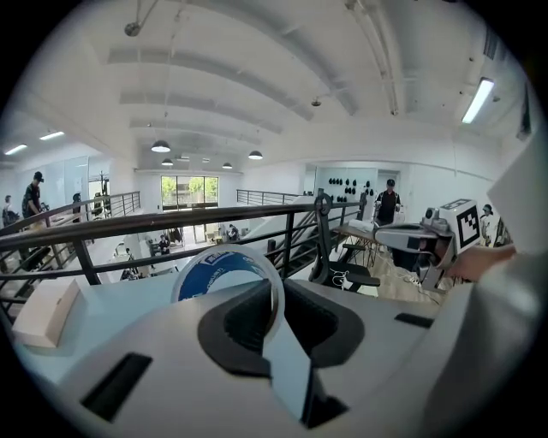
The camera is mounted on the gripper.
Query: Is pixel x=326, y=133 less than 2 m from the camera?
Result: No
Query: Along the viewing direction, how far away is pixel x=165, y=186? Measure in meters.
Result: 5.54 m
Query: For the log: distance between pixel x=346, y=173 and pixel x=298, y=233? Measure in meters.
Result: 3.51 m
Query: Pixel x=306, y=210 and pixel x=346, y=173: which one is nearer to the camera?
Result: Pixel x=306, y=210
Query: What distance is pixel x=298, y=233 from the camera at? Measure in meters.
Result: 3.71 m
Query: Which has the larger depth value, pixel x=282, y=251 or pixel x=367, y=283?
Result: Pixel x=282, y=251
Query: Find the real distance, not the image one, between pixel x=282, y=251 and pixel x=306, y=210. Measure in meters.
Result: 0.44 m
